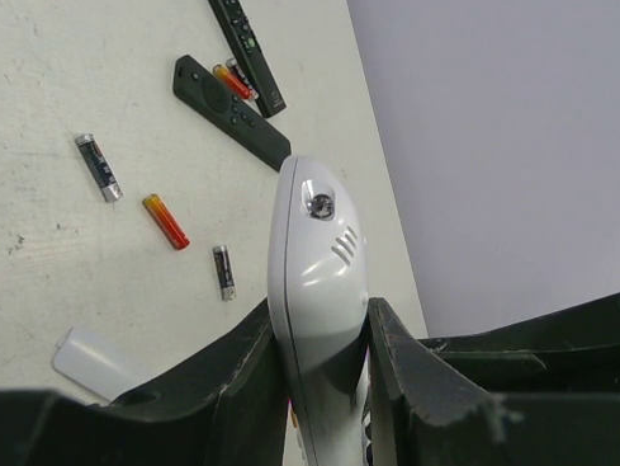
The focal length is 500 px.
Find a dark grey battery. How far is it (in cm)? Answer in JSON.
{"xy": [93, 158], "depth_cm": 30.3}
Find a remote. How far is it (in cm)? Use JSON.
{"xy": [198, 88], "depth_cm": 40.2}
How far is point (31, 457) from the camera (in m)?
0.034
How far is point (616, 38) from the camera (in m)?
0.696
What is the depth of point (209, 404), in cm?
6.9
